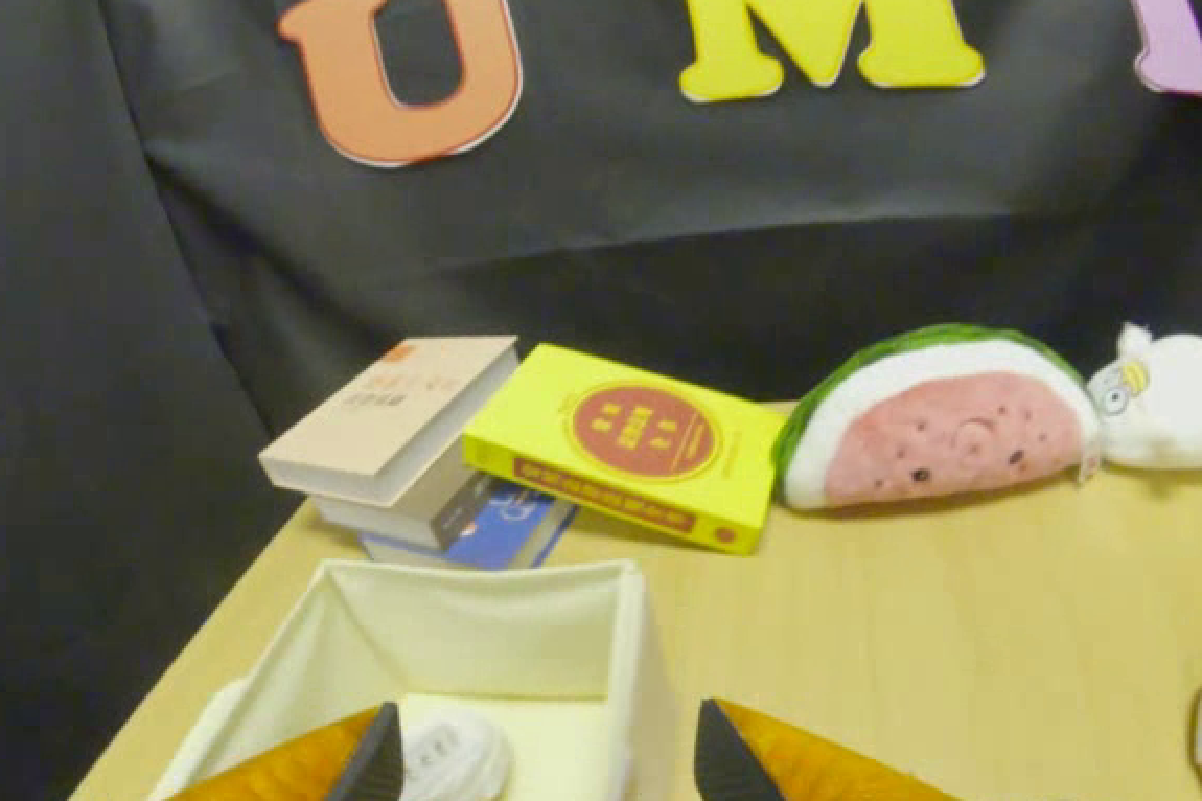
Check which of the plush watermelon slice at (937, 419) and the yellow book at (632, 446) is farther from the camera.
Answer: the yellow book
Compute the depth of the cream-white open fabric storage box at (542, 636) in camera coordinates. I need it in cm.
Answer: roughly 36.3 cm
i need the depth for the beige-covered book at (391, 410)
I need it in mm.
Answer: roughly 650 mm
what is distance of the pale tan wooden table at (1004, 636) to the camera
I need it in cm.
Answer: roughly 37.1 cm
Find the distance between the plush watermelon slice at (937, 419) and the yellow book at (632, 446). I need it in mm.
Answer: roughly 257 mm
